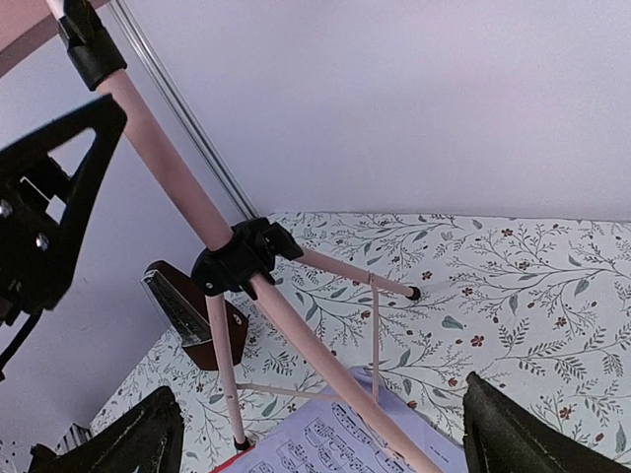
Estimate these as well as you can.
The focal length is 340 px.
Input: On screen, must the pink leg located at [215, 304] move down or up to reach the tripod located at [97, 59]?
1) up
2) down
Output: 1)
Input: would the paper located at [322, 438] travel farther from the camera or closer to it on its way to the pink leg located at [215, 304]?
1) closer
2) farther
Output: 1)
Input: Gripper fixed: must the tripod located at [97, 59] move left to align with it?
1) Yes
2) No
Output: 2)
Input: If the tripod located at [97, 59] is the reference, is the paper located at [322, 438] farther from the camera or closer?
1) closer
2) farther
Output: 2)
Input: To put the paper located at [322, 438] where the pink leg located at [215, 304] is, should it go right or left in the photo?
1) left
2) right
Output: 1)
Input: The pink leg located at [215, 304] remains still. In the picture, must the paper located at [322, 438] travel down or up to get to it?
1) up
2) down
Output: 1)
